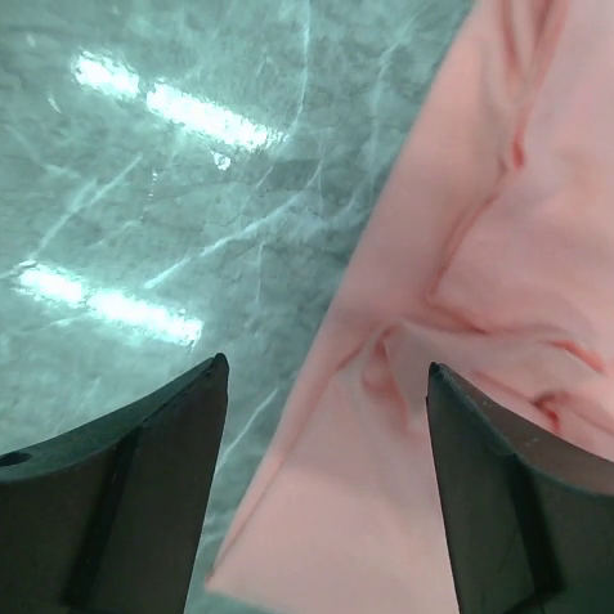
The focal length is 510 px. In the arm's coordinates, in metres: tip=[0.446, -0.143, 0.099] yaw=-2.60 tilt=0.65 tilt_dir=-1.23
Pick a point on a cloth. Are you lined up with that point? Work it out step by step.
Cloth: pixel (559, 247)
Where the gripper would land if it went straight down: (306, 301)
Error right in the picture: about 0.124 m
Error up in the picture: about 0.025 m
Picture right, in the arm's axes = (cos(yaw), sin(yaw)) = (cos(-2.60), sin(-2.60)) = (-0.857, -0.516)
Picture up, in the arm's axes = (-sin(yaw), cos(yaw)) = (0.516, -0.857)
Move = error right * picture right + error up * picture up = 0.124 * (-0.857, -0.516) + 0.025 * (0.516, -0.857) = (-0.093, -0.085) m
New position = tip + move = (0.446, -0.143) + (-0.093, -0.085) = (0.353, -0.228) m
Length of the move = sqrt((-0.093)^2 + (-0.085)^2) = 0.126 m
Lined up (within 0.02 m)? 0.126 >= 0.02, so no
